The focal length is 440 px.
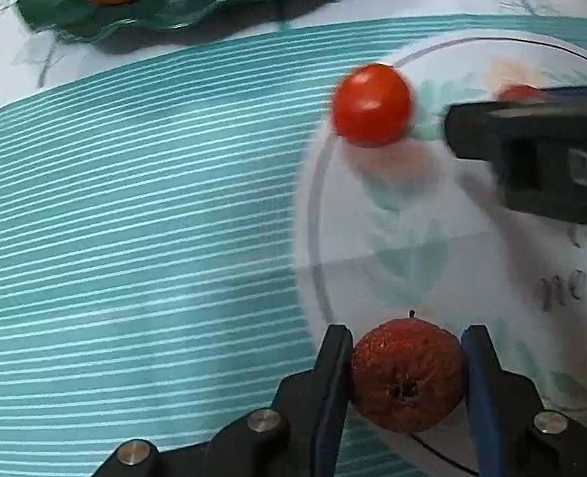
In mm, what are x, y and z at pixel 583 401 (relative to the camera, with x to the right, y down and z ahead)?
(91, 55, 113)

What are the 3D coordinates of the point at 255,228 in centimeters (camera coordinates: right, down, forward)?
(-1.3, -0.3, 14.6)

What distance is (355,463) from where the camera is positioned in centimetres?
11.6

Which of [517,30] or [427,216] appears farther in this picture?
[517,30]

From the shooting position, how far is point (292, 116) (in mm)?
162

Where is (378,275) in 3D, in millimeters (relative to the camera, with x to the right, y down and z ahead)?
(27, 12, 136)

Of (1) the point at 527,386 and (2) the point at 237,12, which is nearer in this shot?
(1) the point at 527,386

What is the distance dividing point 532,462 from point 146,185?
5.80 inches

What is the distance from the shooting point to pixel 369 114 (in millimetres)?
137

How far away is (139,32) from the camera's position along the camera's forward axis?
19.0cm

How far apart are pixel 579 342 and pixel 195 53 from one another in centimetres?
19.1

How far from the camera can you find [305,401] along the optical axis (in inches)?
3.50

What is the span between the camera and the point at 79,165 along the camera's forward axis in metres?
0.164

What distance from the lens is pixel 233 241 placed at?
0.477ft

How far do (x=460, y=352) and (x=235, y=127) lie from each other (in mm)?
113

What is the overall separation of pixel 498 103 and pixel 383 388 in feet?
0.282

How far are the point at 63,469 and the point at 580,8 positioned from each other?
320mm

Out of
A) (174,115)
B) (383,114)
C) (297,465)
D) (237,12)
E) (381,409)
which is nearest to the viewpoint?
(297,465)

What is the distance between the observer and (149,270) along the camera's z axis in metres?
0.144

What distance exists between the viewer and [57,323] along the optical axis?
140 mm

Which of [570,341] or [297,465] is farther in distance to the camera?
[570,341]

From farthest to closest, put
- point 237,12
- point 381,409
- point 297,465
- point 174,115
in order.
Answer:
1. point 237,12
2. point 174,115
3. point 381,409
4. point 297,465

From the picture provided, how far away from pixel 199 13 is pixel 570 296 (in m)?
0.178
